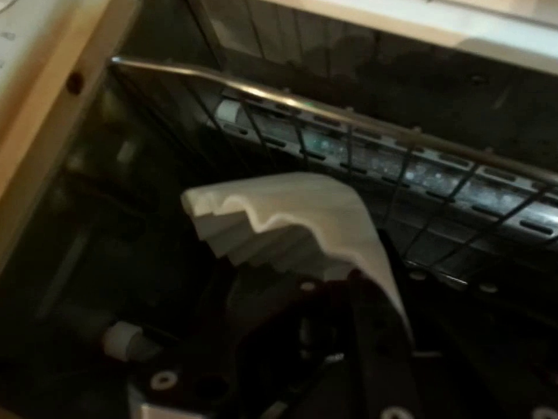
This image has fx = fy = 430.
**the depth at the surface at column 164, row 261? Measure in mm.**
244 mm

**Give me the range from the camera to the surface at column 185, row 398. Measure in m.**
0.083 m

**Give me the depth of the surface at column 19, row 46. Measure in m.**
0.137 m

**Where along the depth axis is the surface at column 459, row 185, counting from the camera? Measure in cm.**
20.5 cm

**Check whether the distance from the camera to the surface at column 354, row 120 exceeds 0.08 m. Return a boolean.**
true

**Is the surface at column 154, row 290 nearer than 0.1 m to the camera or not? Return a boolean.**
false

